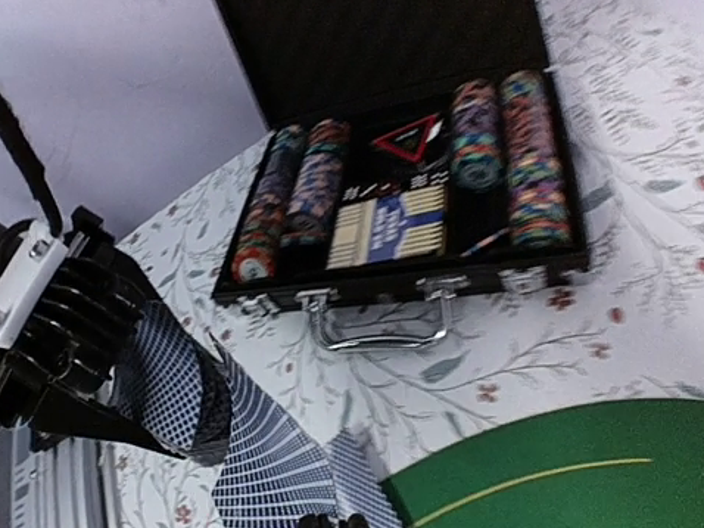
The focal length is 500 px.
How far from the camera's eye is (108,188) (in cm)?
62.1

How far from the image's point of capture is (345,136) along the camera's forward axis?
0.465 meters

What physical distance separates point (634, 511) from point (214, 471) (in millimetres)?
285

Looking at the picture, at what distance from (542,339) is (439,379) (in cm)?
7.2

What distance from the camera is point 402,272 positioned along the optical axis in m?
0.339

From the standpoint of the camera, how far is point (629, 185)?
1.107 feet

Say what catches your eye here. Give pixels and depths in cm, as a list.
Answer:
- open black case (398, 208): 38.6 cm

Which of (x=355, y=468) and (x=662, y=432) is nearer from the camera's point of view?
(x=662, y=432)

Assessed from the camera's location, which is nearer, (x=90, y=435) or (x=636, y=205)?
(x=90, y=435)

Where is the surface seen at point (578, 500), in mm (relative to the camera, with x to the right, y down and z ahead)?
(125, 127, 234)

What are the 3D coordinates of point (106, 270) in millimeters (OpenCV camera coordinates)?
(-69, 2, 130)

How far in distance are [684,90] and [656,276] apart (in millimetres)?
202

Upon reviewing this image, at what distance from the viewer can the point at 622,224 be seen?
322mm

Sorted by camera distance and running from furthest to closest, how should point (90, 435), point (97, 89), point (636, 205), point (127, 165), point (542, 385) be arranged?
point (127, 165) > point (97, 89) > point (636, 205) > point (542, 385) > point (90, 435)

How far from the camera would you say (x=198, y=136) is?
2.046ft

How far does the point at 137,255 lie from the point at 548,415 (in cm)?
48.3

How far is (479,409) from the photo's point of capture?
0.293m

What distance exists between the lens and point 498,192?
0.371 meters
